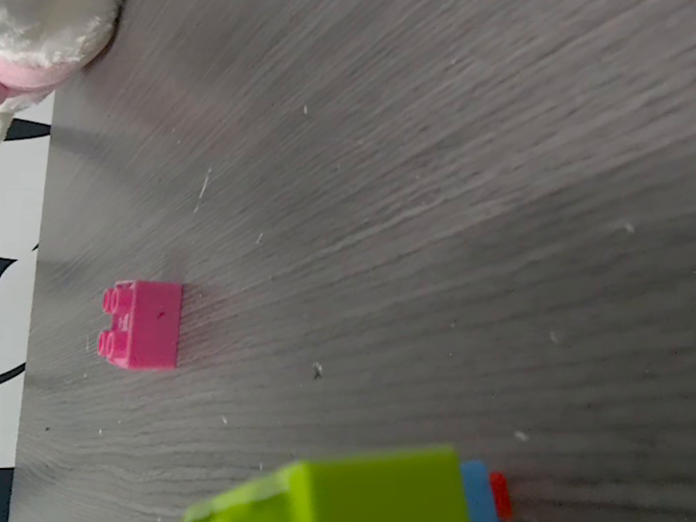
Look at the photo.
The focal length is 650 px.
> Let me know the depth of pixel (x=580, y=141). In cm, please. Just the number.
10.4
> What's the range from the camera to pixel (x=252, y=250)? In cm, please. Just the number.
21.3
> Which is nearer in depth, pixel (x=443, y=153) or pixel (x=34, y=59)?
pixel (x=443, y=153)
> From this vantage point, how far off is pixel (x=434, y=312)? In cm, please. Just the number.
13.3
